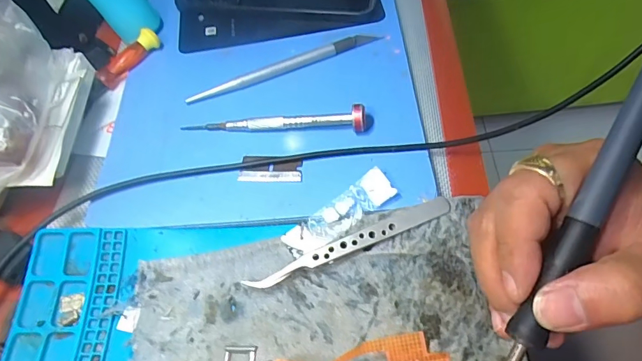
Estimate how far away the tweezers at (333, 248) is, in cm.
23.1
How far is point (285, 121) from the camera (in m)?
0.273
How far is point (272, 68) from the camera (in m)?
0.305
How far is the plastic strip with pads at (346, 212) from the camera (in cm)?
24.0
